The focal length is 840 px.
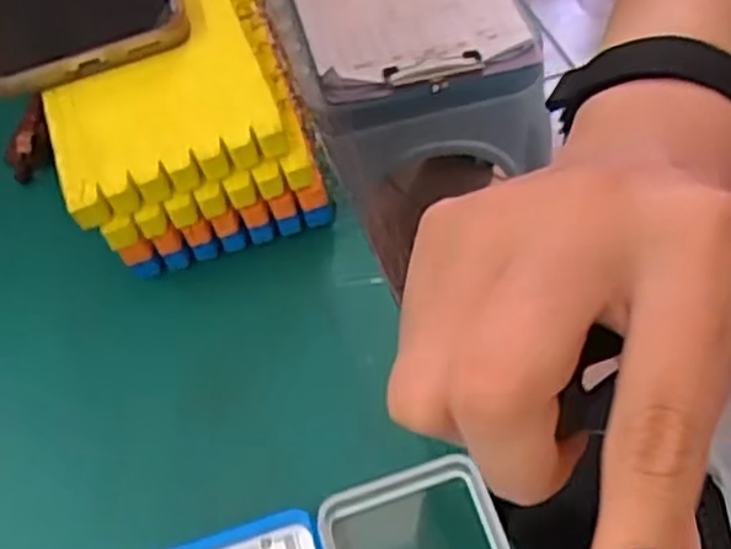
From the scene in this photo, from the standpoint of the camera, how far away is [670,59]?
0.863 ft

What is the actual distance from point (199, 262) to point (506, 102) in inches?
21.62

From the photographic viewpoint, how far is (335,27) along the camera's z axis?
2.618 feet

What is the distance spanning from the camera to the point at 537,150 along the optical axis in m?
0.90

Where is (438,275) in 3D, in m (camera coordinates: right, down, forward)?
(0.018, 0.000, 0.198)

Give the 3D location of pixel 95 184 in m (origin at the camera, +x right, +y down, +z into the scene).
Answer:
(-0.094, -0.033, 0.307)

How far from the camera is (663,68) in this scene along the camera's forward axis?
0.854 feet

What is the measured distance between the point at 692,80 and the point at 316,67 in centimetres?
55.7

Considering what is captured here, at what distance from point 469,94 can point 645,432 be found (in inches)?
26.55

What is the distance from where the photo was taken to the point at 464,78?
0.78 meters

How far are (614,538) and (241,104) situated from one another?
0.715ft

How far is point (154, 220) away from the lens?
319mm

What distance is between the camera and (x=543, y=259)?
6.82 inches

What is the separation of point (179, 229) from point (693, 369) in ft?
0.71

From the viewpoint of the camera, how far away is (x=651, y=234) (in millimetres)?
169

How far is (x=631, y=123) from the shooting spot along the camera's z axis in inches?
9.92

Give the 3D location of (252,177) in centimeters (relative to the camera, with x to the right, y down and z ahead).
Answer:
(-4.1, -3.7, 31.9)
